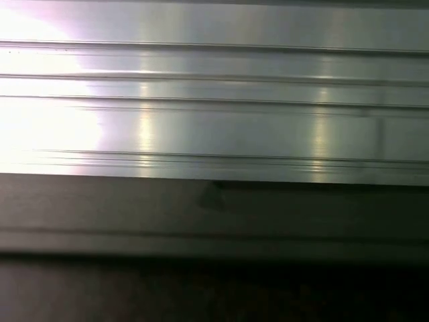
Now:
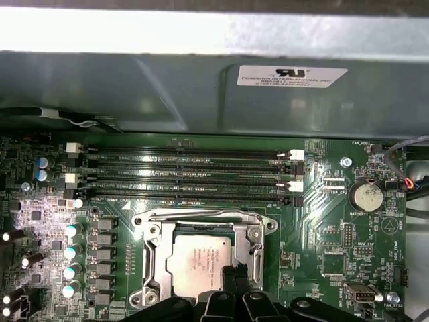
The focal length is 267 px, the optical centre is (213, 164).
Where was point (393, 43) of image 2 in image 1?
out of view
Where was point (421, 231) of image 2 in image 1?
out of view
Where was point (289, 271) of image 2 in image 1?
out of view
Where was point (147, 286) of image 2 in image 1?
out of view
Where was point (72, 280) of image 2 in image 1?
out of view
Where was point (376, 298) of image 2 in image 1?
out of view
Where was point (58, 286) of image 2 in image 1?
out of view
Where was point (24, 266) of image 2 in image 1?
out of view
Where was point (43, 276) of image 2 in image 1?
out of view
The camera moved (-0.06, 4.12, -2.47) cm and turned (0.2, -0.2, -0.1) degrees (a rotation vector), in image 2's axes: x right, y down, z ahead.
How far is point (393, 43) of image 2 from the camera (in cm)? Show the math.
Same point in image 1: out of view, so can't triangulate
Depth by eye: about 4.0 cm
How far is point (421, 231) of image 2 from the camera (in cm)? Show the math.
Same point in image 1: out of view, so can't triangulate
Depth by eye: about 20.1 cm
